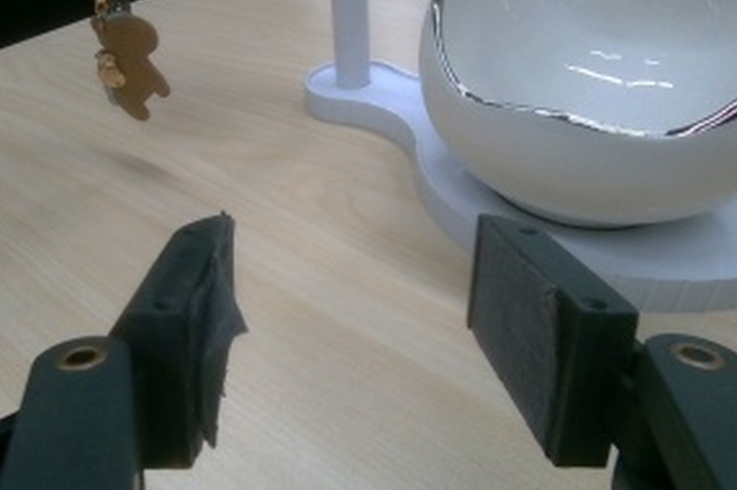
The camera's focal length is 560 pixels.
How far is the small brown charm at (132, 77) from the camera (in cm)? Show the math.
Real size ≈ 5.0 cm
Opposite edges: (118, 11), (141, 119)
Size in the image = sqrt((141 - 118)^2 + (119 - 11)^2) = 110 px
Depth = focal length * real size / size in the image = 560 * 5.0 / 110 = 25.5 cm
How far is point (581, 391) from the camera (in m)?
0.073
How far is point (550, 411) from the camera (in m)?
0.076
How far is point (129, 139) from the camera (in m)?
0.326
